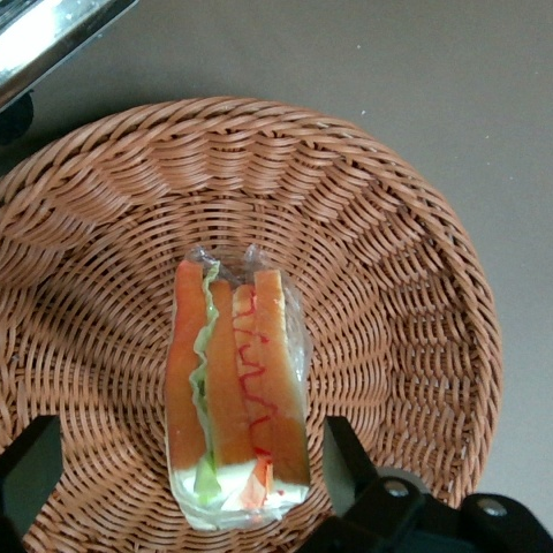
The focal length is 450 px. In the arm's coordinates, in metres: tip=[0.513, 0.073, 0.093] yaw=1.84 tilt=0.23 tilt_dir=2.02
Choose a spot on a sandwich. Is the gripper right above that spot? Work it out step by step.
Sandwich: pixel (237, 392)
Where the gripper would land: (195, 425)
Gap right in the image ≈ 0.012 m
Gap up in the image ≈ 0.015 m
Image right, in the arm's axes = (cos(yaw), sin(yaw)) = (cos(1.84), sin(1.84)) = (-0.266, 0.964)
Image up, in the arm's axes = (-sin(yaw), cos(yaw)) = (-0.964, -0.266)
Move = gap right · image right + gap up · image up = 0.012 · (-0.266, 0.964) + 0.015 · (-0.964, -0.266) = (-0.018, 0.008) m
Goal = tip + move = (0.513, 0.073) + (-0.018, 0.008) = (0.495, 0.081) m
Distance to move = √((-0.018)² + 0.008²) = 0.01970 m
Lined up (within 0.02 m)? 0.01970 < 0.02, so yes
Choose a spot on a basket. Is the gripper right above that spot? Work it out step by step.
Basket: pixel (30, 311)
Where the gripper would land: (195, 425)
Gap right in the image ≈ -0.070 m
Gap up in the image ≈ 0.031 m
Image right, in the arm's axes = (cos(yaw), sin(yaw)) = (cos(1.84), sin(1.84)) = (-0.266, 0.964)
Image up, in the arm's axes = (-sin(yaw), cos(yaw)) = (-0.964, -0.266)
Move = gap right · image right + gap up · image up = -0.070 · (-0.266, 0.964) + 0.031 · (-0.964, -0.266) = (-0.011, -0.076) m
Goal = tip + move = (0.513, 0.073) + (-0.011, -0.076) = (0.502, -0.003) m
Distance to move = √((-0.011)² + (-0.076)²) = 0.077 m
Lined up (within 0.02 m)? 0.077 ≥ 0.02, so no
